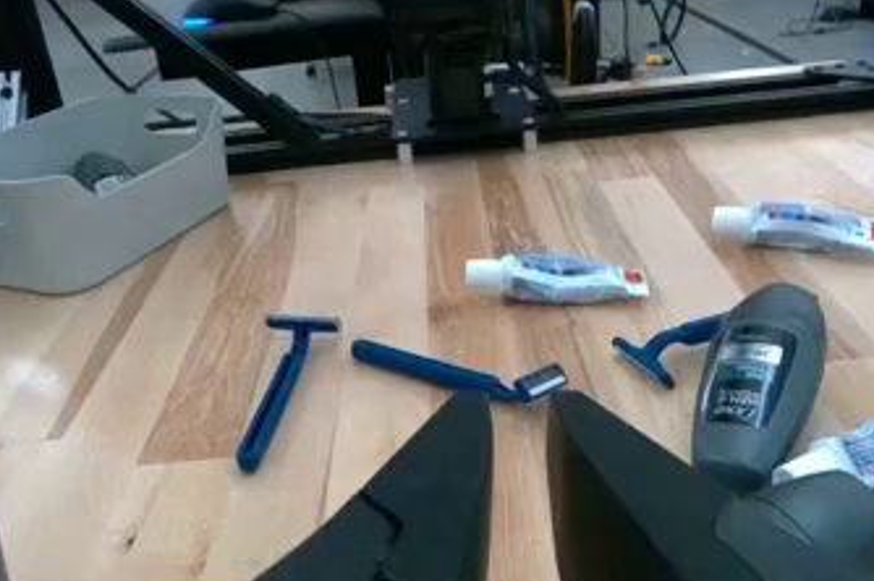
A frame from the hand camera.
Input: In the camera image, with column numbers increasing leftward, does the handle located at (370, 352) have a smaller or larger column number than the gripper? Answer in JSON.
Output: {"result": "larger"}
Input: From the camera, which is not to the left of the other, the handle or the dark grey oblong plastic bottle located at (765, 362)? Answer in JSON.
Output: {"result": "the dark grey oblong plastic bottle"}
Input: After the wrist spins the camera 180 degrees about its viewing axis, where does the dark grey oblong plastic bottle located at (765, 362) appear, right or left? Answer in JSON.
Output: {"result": "left"}
